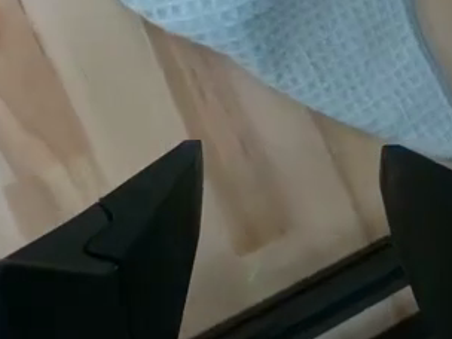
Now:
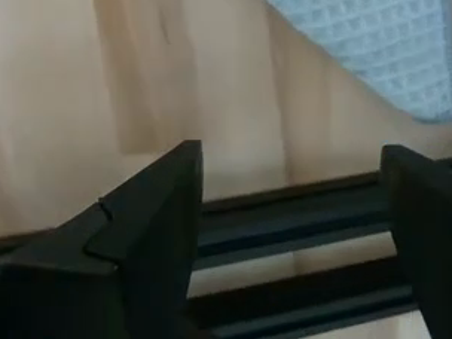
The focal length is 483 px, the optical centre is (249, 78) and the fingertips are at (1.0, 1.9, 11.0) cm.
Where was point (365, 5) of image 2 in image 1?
[380, 90]
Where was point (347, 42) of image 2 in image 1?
[376, 119]
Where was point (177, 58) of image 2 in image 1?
[259, 169]
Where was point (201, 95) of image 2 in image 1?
[283, 190]
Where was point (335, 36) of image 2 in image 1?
[366, 118]
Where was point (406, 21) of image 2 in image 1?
[413, 91]
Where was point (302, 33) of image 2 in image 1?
[342, 122]
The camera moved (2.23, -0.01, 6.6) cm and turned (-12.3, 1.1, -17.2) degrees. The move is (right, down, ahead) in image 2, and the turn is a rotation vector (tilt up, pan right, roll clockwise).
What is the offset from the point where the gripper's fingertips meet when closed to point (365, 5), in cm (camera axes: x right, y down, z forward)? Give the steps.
Match in image 1: (380, 90)
Lens distortion: small
Without the rotation = (380, 90) rotated by (12.3, -1.1, 17.2) degrees = (377, 24)
Parallax in y = 24 − 5 = 19 px
Pixels from centre = 24 − 78 = -54 px
Depth = (focal length × move down − pixels from centre × move ahead) ÷ parallax = (483 × (-0.01) − (-54) × 6.6) ÷ 19 = (-4.83 − (-356.4)) ÷ 19 = 351.57 ÷ 19 = 18.5 cm
Right of the camera = (x − centre x) × depth ÷ focal length = (365 − 249) × 18.5 ÷ 483 = 4.4 cm
Down from the camera = (y − centre y) × depth ÷ focal length = (5 − 78) × 18.5 ÷ 483 = -2.8 cm
From the fingertips = (right, down, depth) − fingertips = (4.4, -2.8, 18.5) − (1.0, 1.9, 11.0) = (3.4, -4.7, 7.5) cm
Would the fingertips close on that exact spot? no
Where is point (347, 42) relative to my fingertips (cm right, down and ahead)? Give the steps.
Match in image 1: (376, 119)
Lens distortion: small, but the parallax is too slight for a reliable depth
Estimated depth ≈ 18.4 cm
Right of the camera = (x − centre x) × depth ÷ focal length = (347 − 249) × 18.4 ÷ 483 = 3.7 cm
Down from the camera = (y − centre y) × depth ÷ focal length = (42 − 78) × 18.4 ÷ 483 = -1.4 cm
From the fingertips = (right, down, depth) − fingertips = (3.7, -1.4, 18.4) − (1.0, 1.9, 11.0) = (2.7, -3.3, 7.4) cm
Would the fingertips close on that exact spot? no
